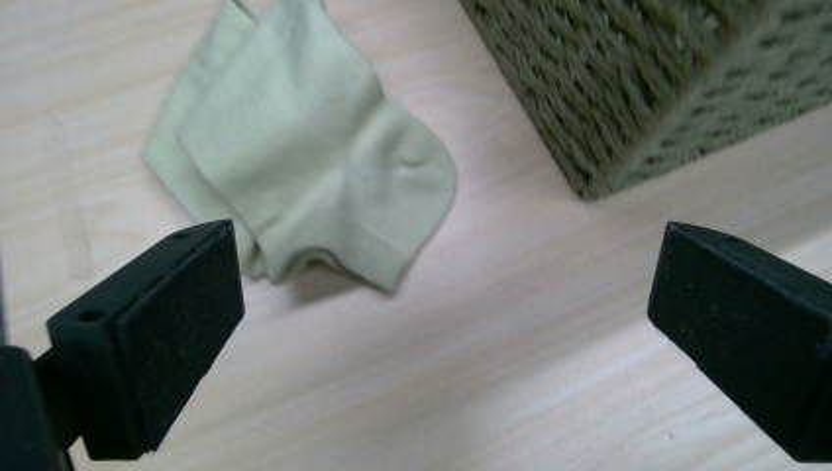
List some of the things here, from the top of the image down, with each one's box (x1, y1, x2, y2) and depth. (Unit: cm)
- green woven basket: [461, 0, 832, 200]; 14.3 cm
- light green cloth: [145, 0, 455, 290]; 16.1 cm

